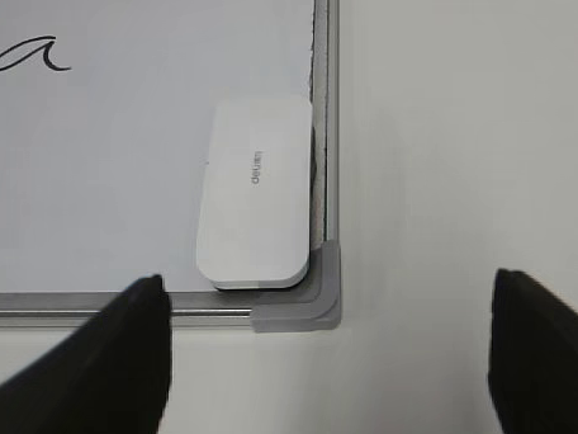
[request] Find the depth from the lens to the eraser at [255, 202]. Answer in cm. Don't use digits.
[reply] Thirty-five centimetres
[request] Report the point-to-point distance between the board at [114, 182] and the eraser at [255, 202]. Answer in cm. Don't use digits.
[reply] Ten centimetres
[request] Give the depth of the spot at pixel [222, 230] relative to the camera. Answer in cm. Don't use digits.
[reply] Thirty-five centimetres
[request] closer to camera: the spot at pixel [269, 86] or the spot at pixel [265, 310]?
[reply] The spot at pixel [265, 310]
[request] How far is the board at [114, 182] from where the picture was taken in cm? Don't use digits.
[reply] Thirty-nine centimetres
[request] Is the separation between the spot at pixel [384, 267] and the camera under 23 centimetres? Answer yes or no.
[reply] No
